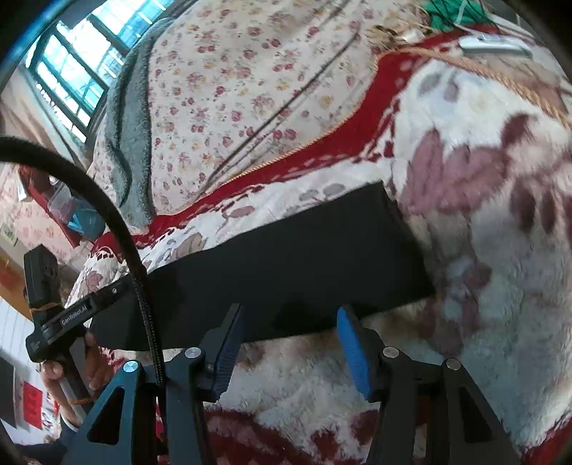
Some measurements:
### Range to the spot at [409, 347]?
11.1 cm

### Now find how far the spot at [305, 90] is from the spot at [373, 119].
15.7 cm

### Range to the grey-green blanket?
54.0 cm

